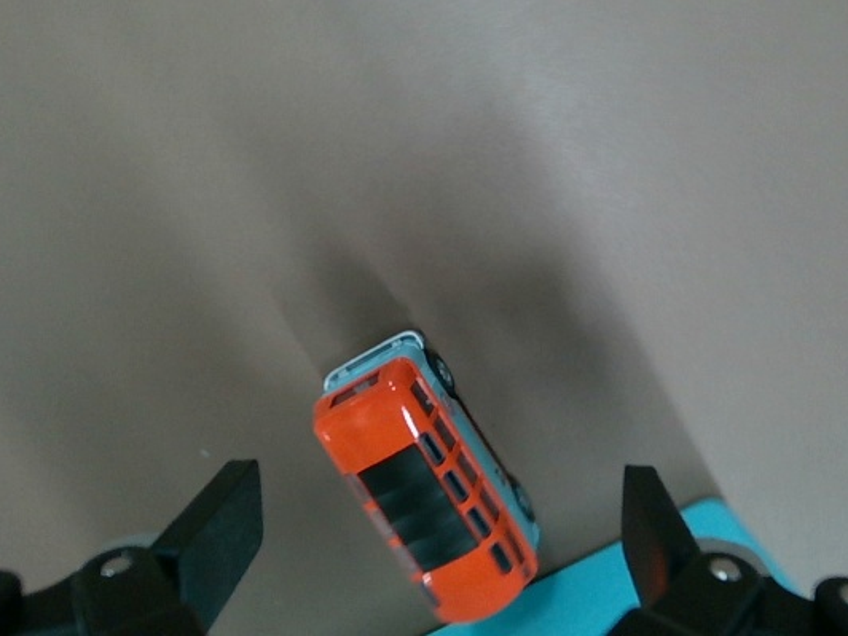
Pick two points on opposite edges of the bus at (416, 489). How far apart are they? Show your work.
Actual span ~ 5.9 cm
Edge pixels: (370, 519), (488, 445)
Span in pixels = sqrt((488 - 370)**2 + (519 - 445)**2) = 139 px
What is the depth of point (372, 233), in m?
0.275
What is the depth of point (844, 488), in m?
0.290
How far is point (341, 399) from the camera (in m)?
0.239
